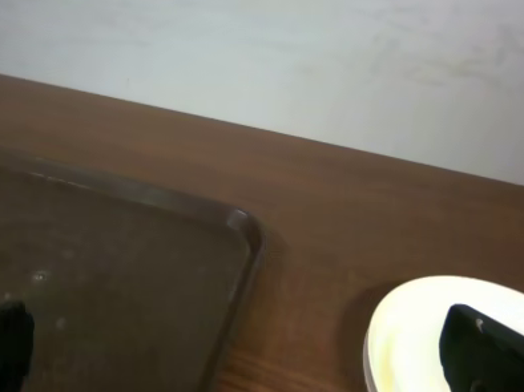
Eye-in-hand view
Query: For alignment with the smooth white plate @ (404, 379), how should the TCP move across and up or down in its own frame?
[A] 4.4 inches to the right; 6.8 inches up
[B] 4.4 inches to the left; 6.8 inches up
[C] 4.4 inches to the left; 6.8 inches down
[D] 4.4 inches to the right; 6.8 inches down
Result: D
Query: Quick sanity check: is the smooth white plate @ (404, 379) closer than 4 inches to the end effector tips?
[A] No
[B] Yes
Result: A
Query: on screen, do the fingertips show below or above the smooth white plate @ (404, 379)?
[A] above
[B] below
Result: A
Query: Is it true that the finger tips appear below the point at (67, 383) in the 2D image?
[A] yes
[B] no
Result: B
